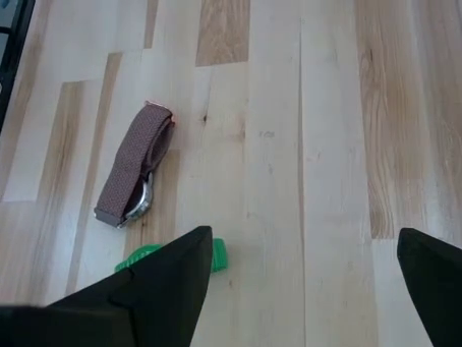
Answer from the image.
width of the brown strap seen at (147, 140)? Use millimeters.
About 26 millimeters.

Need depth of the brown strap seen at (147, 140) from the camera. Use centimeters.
About 23.9 centimeters.

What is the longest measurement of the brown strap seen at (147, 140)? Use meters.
About 0.092 meters.

